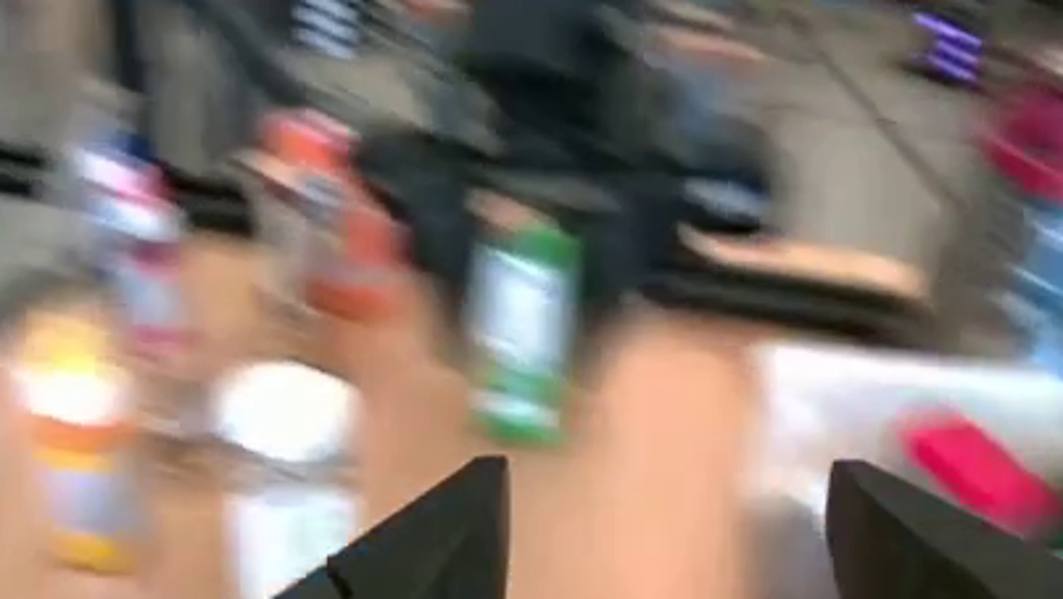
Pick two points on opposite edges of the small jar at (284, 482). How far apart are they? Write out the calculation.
Actual size ≈ 4.6 cm
Opposite edges: (230, 488), (351, 476)
Size in pixels = √((351 − 230)² + (488 − 476)²) = 122 px
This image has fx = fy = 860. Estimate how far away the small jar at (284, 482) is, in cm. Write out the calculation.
Distance from the camera = focal length × actual size ÷ size in pixels = 860 × 4.6 ÷ 122 = 32.4 cm
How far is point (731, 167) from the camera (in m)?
0.310
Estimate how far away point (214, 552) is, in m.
0.402
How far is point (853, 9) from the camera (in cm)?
536.7
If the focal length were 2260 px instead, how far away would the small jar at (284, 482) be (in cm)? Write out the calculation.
Distance from the camera = focal length × actual size ÷ size in pixels = 2260 × 4.6 ÷ 122 = 85.2 cm
